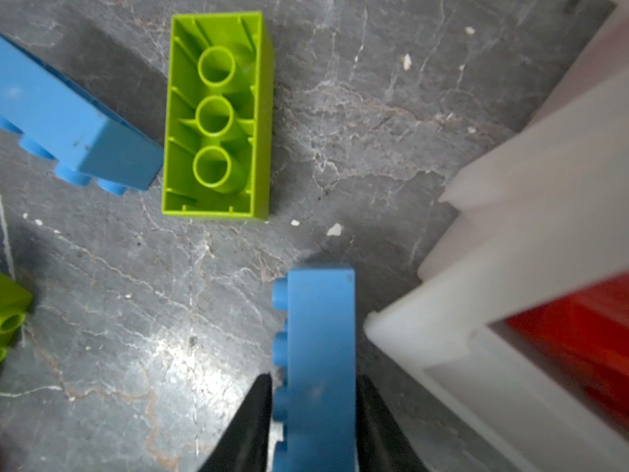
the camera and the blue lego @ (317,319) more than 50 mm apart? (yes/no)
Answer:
Yes.
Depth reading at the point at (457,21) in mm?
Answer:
Around 104 mm.
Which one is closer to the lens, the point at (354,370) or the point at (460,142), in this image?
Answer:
The point at (354,370).
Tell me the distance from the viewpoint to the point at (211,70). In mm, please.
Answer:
Around 94 mm.
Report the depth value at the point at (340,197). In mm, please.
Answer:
Around 106 mm.
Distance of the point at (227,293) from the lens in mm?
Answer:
Around 109 mm.
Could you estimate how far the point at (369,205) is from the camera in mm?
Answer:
Around 105 mm.
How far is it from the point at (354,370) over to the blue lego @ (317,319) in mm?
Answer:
Around 17 mm.
